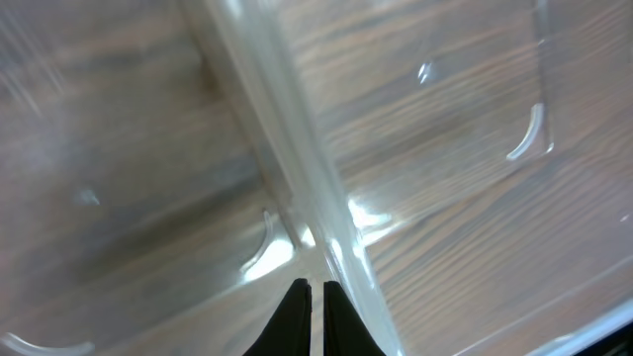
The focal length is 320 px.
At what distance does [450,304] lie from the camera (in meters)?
0.24

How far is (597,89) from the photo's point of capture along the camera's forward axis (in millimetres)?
217

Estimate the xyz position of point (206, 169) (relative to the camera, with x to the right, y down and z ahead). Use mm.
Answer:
(-57, -5, 165)

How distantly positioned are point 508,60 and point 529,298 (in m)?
0.19

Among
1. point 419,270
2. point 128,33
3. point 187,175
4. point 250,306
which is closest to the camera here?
point 128,33

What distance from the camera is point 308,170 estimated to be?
7.01 inches

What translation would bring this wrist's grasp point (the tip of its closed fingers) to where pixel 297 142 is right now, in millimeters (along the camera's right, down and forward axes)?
(-10, -53, 77)

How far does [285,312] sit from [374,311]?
6.73 inches

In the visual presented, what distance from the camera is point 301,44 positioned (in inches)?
6.24

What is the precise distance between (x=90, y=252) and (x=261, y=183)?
9.3 cm

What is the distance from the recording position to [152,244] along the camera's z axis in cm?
16.9

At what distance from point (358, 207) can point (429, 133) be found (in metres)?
0.06

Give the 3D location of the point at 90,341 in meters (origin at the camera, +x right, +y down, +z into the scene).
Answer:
(-0.126, 0.090, 0.176)

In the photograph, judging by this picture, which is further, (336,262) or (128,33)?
(336,262)

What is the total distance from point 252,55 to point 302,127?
43 millimetres

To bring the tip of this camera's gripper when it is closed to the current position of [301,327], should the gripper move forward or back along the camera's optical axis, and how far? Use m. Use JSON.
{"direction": "back", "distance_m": 0.026}

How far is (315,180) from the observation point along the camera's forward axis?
0.593 feet

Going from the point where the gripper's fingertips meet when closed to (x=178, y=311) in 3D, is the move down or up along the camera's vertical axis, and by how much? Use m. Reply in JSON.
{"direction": "down", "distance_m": 0.042}

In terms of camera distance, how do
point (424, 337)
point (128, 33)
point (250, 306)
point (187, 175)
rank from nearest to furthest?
point (128, 33) → point (187, 175) → point (250, 306) → point (424, 337)

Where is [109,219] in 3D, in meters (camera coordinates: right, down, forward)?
(-0.105, 0.020, 0.160)

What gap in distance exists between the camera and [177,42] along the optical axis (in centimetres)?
14.6

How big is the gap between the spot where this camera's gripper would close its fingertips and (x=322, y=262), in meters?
0.10

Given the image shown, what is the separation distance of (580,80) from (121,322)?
32.0 cm

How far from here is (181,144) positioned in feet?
0.52

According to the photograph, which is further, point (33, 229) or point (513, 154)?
point (513, 154)

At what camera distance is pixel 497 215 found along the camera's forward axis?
225mm

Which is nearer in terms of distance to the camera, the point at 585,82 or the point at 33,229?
the point at 33,229
